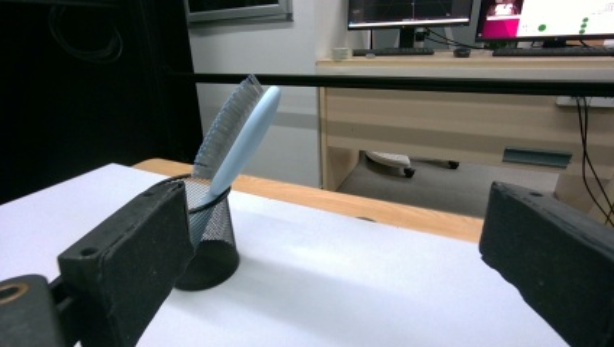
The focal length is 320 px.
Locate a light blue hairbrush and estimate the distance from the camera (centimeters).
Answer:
(239,140), 26.1 centimeters

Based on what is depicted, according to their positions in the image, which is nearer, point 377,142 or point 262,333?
point 262,333

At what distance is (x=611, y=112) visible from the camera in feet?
3.38

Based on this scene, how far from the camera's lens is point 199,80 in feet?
4.58

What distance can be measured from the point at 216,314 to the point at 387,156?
1.79 m

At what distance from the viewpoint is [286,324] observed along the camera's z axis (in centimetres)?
28.4

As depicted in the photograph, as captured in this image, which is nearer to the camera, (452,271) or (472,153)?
(452,271)

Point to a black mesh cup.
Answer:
(210, 236)

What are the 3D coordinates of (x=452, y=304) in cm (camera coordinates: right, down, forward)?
(13.8, 12.4, 29.5)

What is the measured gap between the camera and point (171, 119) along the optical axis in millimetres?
1580

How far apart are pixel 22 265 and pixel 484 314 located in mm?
511

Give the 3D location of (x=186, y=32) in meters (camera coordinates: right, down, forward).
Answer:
(-0.540, -0.634, 1.408)

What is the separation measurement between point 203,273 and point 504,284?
306 millimetres

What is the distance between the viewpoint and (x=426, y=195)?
175.5 centimetres

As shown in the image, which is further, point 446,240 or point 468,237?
point 468,237

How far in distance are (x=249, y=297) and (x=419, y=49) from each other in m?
1.50

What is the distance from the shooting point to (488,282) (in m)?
0.32

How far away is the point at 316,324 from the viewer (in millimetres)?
282

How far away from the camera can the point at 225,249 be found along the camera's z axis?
331 millimetres
